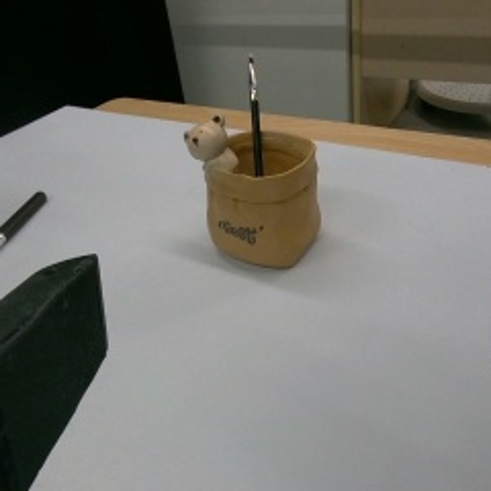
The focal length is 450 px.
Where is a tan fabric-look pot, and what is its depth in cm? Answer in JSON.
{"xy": [264, 209], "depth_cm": 29.0}
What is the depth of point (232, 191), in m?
0.290
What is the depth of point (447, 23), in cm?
128.3
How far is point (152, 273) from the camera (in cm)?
33.7
